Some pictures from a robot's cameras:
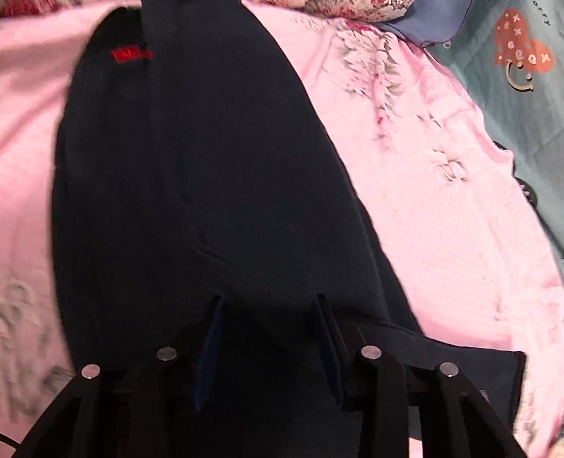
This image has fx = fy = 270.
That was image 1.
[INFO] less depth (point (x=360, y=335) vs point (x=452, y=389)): point (x=452, y=389)
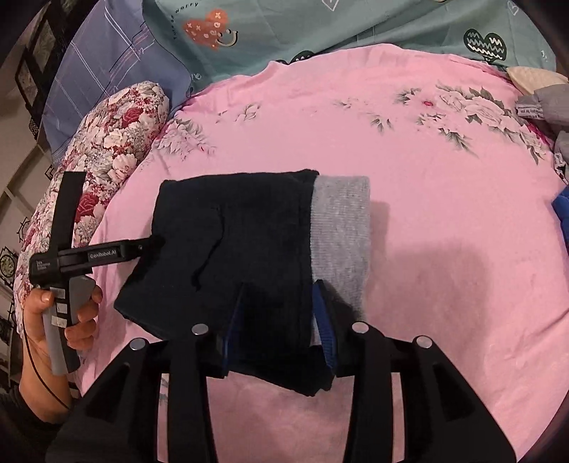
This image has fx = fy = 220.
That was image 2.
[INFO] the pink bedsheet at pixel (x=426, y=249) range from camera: 14.5 cm
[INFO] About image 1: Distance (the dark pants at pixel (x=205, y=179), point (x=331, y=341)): 10.5 cm
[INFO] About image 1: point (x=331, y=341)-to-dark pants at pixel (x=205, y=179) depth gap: 5.4 cm
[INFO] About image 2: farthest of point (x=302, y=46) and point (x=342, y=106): point (x=302, y=46)
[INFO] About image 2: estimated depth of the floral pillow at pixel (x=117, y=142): 42.3 cm
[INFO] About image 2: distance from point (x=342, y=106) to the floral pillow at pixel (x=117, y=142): 54.6 cm
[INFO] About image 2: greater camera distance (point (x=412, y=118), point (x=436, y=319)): point (x=412, y=118)
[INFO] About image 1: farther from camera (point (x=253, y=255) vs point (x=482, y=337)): point (x=482, y=337)
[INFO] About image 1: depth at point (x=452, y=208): 24.6 cm
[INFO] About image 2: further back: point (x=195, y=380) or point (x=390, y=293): point (x=390, y=293)
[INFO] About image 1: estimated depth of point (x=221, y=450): 10.2 cm
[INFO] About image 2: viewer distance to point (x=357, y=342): 7.0 cm
